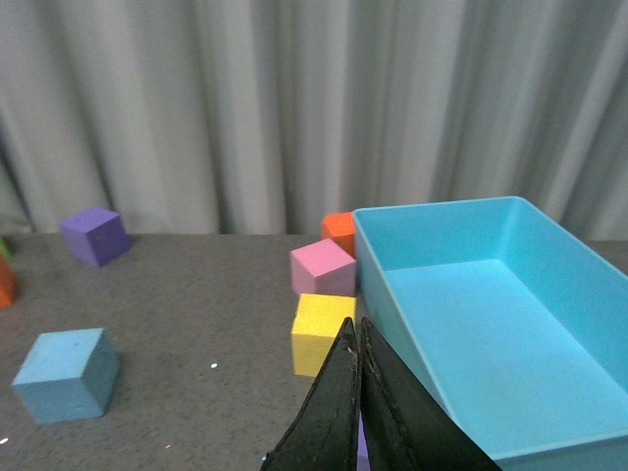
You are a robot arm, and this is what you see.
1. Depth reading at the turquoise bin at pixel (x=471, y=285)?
about 53.4 cm
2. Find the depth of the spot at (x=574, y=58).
about 53.3 cm
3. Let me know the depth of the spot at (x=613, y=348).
about 39.9 cm
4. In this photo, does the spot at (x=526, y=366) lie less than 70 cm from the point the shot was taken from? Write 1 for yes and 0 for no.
1
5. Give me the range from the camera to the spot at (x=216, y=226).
about 66.5 cm
